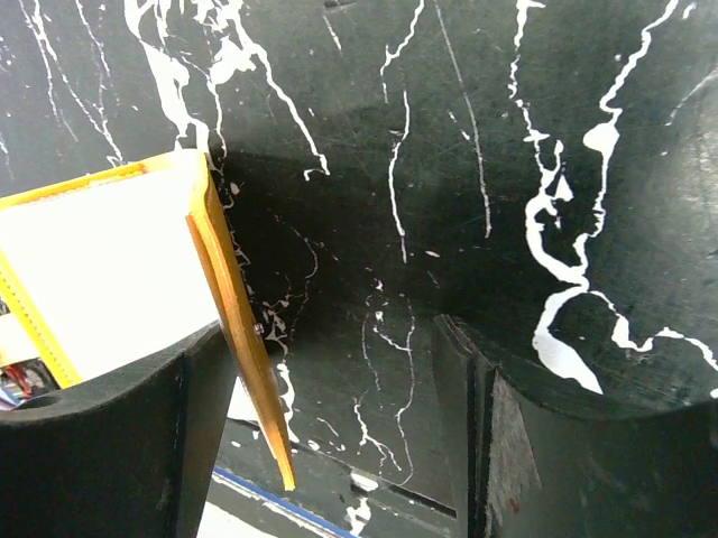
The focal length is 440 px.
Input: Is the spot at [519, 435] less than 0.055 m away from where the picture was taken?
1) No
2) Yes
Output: 1
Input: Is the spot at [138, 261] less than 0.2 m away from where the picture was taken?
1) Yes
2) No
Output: 1
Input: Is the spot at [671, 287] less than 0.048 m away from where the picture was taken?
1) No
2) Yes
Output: 1
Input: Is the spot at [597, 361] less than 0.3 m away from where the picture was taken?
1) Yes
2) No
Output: 1
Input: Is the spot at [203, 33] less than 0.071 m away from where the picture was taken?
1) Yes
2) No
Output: 2
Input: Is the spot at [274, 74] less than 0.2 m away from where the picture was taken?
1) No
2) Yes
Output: 2
